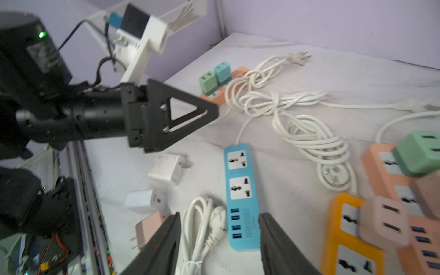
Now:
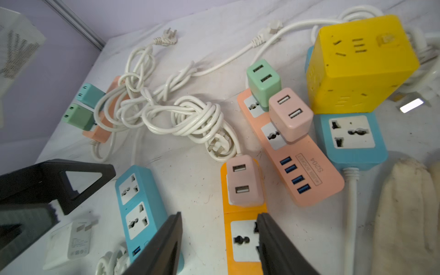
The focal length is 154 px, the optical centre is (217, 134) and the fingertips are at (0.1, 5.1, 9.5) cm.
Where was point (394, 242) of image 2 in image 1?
out of view
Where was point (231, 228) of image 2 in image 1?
[338, 249]
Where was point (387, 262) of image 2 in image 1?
out of view
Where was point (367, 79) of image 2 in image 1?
out of view
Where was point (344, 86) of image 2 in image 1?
out of view
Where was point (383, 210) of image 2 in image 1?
out of view
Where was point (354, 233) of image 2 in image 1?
out of view
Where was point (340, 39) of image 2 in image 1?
out of view
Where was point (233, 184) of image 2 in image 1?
[381, 218]
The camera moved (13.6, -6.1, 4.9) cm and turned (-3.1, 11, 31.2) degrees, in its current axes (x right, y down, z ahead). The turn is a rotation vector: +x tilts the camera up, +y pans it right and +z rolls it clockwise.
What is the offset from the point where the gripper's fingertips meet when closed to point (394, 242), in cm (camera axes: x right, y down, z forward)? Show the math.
Same point in image 1: out of view, so can't triangulate
Depth by eye ≈ 13.6 cm
Right of the camera ≈ 15.6 cm
Down from the camera ≈ 8.9 cm
From the fingertips = (right, down, depth) - fingertips = (15.6, 8.9, 13.6) - (0.1, 5.1, 9.5) = (15.5, 3.8, 4.1) cm
Would the fingertips close on that exact spot? no
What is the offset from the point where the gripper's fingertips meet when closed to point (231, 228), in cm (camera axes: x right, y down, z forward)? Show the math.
Same point in image 1: (338, 249)
Lens distortion: small
Corrected for the turn = (338, 249) rotated by (3.1, -11, -31.2) degrees = (326, 164)
Parallax in x = 326 - 231 = 95 px
Pixels from centre = 326 - 217 = 109 px
Depth = (focal length * move right - pixels from centre * move ahead) / parallax = (154 * 13.6 - 109 * 4.9) / 95 = (2094.4 - 534.1) / 95 = 1560.3 / 95 = 16.4 cm
Right of the camera ≈ 1.5 cm
Down from the camera ≈ 9.4 cm
From the fingertips = (right, down, depth) - fingertips = (1.5, 9.4, 16.4) - (0.1, 5.1, 9.5) = (1.4, 4.3, 6.9) cm
Would the fingertips close on that exact spot? no
